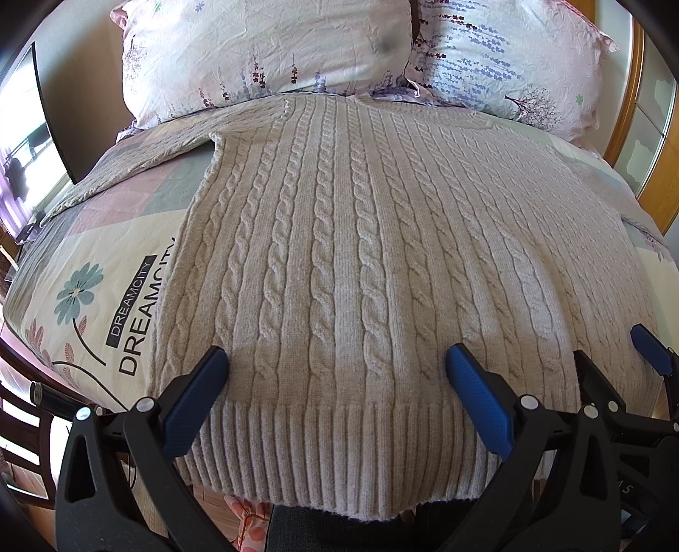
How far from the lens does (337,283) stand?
4.92 inches

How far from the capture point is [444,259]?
0.137m

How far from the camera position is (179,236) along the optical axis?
13.6 cm

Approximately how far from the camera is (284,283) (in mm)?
124

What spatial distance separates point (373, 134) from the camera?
0.233 m

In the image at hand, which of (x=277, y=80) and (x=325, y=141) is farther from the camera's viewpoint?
(x=277, y=80)

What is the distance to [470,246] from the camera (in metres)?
0.143

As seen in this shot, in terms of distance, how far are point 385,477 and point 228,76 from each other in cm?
49.2

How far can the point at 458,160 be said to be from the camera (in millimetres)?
212

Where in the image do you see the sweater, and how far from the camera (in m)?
(347,272), 0.129 m

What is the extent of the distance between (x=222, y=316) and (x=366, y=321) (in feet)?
0.219

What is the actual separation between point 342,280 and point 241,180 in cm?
11.4

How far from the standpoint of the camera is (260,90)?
332 mm

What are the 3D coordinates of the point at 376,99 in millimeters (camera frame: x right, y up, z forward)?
(61, 287, 348)

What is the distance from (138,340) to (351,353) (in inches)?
4.79

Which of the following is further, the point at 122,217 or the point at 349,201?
the point at 122,217

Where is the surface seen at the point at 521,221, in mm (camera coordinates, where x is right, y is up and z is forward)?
(140, 43, 161)

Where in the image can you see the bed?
(106, 305)

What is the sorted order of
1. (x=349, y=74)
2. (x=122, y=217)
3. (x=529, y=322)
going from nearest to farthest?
(x=529, y=322) < (x=122, y=217) < (x=349, y=74)
